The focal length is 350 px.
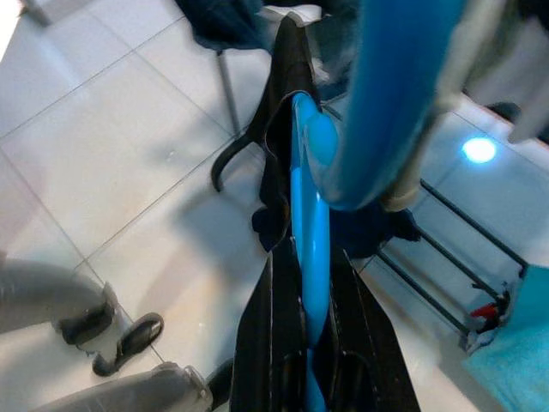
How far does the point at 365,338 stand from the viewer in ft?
0.22

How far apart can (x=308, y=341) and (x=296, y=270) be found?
17 millimetres

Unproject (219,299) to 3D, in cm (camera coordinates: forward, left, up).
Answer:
(82.0, 13.2, -23.7)

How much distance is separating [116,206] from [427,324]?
0.83 m

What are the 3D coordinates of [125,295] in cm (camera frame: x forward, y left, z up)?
(82.0, 35.5, -22.7)

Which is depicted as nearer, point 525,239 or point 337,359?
point 337,359

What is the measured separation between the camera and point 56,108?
3.533ft

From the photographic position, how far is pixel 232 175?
970 mm

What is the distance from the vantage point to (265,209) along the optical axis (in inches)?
33.27

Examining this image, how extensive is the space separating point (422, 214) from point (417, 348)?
32.8 centimetres

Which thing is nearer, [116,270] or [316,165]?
[316,165]

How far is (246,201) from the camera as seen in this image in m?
0.93

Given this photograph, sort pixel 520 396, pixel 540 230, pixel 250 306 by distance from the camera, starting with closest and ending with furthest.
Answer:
pixel 250 306, pixel 520 396, pixel 540 230

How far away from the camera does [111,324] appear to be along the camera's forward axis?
2.618ft

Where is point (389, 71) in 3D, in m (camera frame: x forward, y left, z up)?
(0.048, -0.016, 0.018)

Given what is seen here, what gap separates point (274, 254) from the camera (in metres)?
0.09

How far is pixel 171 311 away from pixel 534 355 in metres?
0.71

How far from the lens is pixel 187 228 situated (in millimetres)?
897

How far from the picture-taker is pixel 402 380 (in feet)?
0.20

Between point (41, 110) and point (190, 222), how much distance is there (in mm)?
635

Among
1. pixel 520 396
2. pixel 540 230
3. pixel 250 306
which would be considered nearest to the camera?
pixel 250 306

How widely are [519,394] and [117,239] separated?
89.6cm
